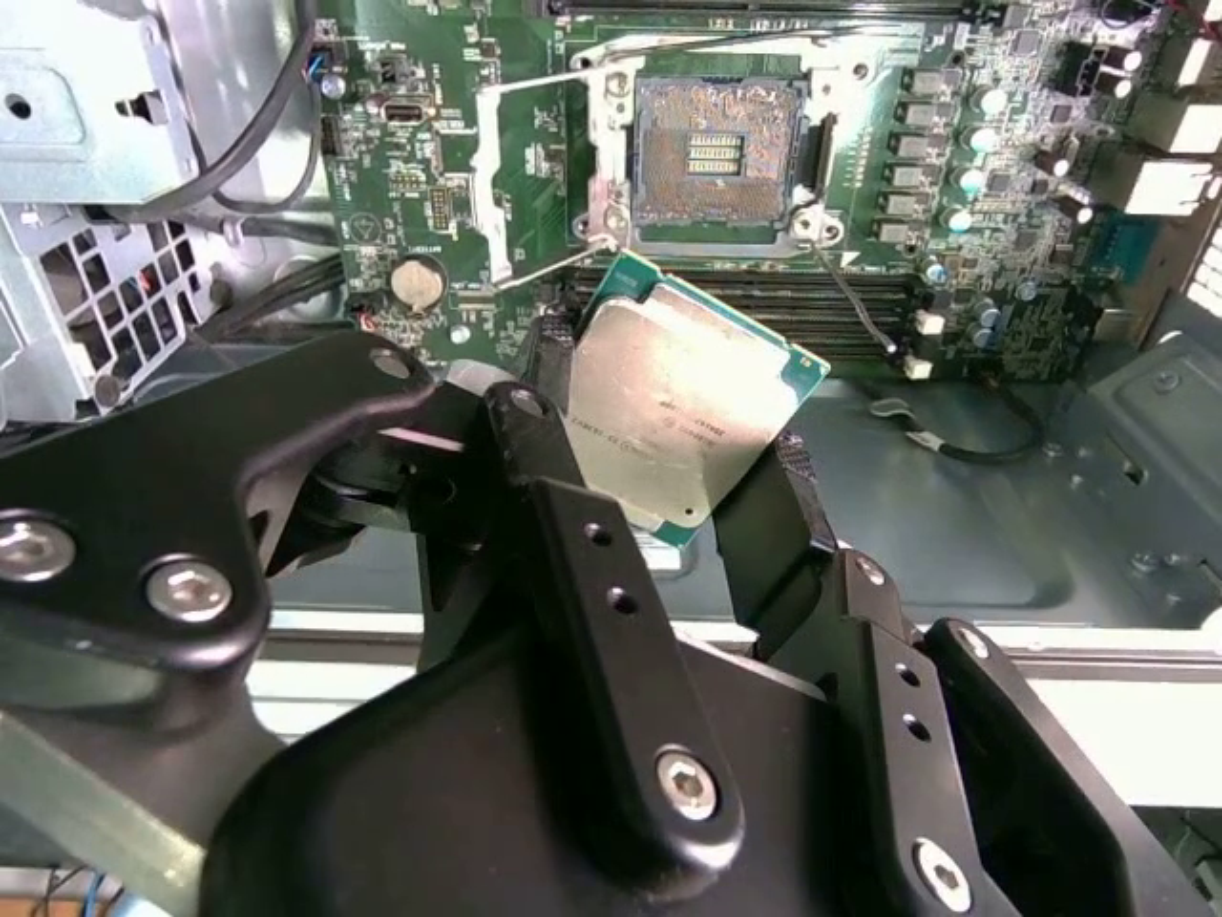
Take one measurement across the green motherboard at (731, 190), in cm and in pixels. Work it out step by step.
True span ≈ 30.3 cm
Edge pixels: (333, 190), (1207, 190)
Span in pixels = 1207 - 333 = 874 px
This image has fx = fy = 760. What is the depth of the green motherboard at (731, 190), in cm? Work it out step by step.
Distance = focal length · true span / span in pixels = 760 · 30.3 / 874 = 26.3 cm
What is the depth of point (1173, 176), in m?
0.245
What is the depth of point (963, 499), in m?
0.264
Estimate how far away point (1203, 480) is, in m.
0.220
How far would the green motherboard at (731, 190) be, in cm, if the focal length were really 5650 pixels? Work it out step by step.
Distance = focal length · true span / span in pixels = 5650 · 30.3 / 874 = 195.9 cm
